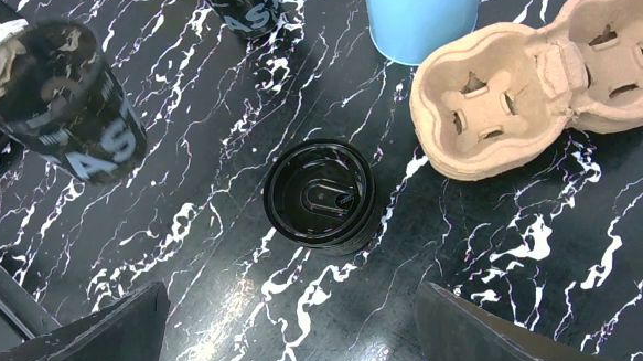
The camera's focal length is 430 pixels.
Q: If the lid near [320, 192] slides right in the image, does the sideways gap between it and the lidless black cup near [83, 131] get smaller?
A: no
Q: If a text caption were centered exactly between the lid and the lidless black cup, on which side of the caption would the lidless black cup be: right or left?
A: left
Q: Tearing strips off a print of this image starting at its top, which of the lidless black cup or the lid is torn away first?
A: the lidless black cup
